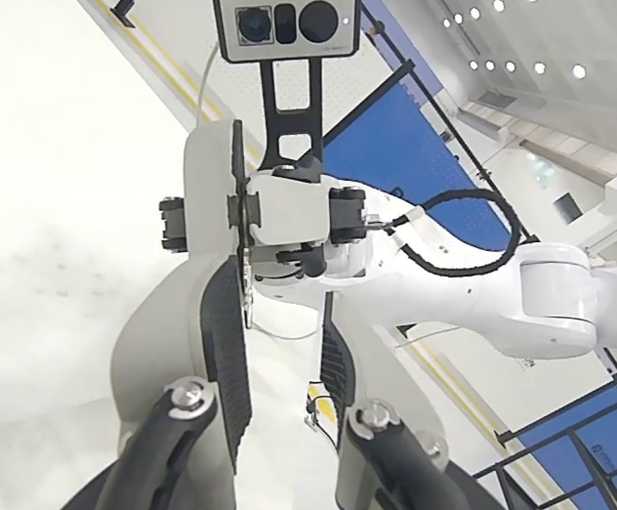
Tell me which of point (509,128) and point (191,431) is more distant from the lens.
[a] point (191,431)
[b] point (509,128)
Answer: [b]
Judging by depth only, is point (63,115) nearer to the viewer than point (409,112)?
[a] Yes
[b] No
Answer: [a]
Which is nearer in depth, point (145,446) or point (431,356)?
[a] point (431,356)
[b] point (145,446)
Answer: [b]
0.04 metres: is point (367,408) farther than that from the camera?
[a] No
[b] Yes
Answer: [b]
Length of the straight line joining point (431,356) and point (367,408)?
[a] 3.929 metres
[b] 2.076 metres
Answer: [a]
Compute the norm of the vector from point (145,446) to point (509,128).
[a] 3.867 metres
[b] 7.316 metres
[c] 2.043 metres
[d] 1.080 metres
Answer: [b]
